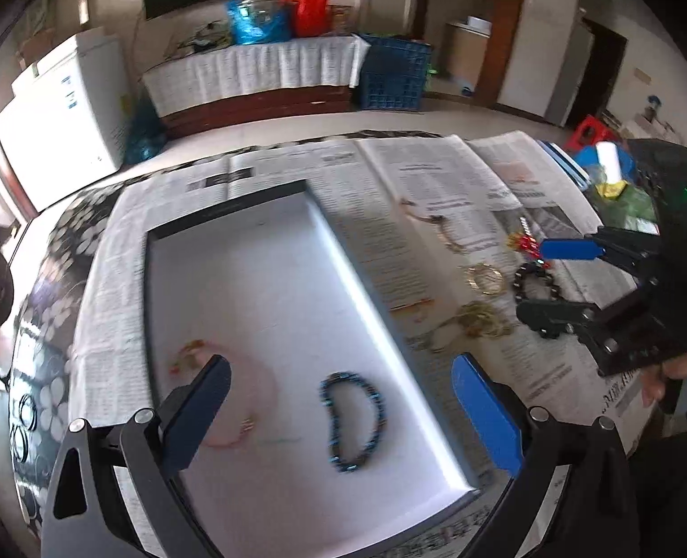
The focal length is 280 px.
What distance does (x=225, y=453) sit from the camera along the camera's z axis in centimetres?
15.1

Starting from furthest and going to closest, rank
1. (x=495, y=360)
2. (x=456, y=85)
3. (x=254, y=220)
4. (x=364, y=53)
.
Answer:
(x=456, y=85)
(x=364, y=53)
(x=254, y=220)
(x=495, y=360)

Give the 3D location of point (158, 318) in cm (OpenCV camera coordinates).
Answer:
(-15.2, 3.2, 18.9)

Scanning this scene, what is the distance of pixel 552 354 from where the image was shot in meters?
0.206

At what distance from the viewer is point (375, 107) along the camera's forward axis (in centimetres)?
149.7

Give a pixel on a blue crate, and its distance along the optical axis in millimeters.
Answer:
[394, 80], 1353 millimeters

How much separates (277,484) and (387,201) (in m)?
0.293

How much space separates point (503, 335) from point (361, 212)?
0.627 feet

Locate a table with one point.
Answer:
[51,329]

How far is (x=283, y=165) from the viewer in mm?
340

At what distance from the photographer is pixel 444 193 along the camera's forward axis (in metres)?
0.325

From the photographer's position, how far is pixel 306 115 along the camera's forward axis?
55.53 inches

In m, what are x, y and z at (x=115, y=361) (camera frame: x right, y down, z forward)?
(-0.207, 0.074, 0.179)

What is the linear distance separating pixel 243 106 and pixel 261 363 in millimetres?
1566

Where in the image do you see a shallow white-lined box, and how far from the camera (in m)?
(271, 275), 0.238 m

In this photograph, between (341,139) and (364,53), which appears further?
(364,53)

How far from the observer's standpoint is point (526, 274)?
254 mm

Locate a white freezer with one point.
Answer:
(60, 109)

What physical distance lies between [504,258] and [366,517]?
0.917 feet

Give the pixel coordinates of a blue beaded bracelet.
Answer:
(354, 421)

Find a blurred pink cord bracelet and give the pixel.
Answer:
(235, 401)

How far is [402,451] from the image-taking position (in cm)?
16.2

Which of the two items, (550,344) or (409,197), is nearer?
(550,344)
